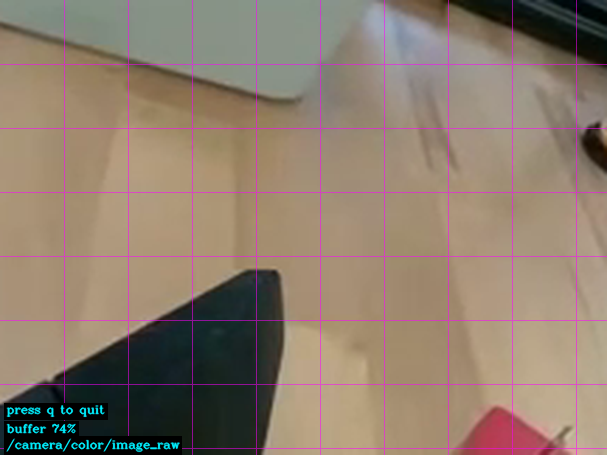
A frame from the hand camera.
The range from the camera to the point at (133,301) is 0.294 m.
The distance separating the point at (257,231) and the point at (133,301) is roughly 0.062 m.
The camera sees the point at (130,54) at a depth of 0.378 m.
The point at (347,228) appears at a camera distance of 0.365 m.
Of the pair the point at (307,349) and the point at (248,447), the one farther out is the point at (307,349).
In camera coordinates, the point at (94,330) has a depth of 0.282 m.
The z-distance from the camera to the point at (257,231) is 0.341 m.
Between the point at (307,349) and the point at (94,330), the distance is 0.070 m.
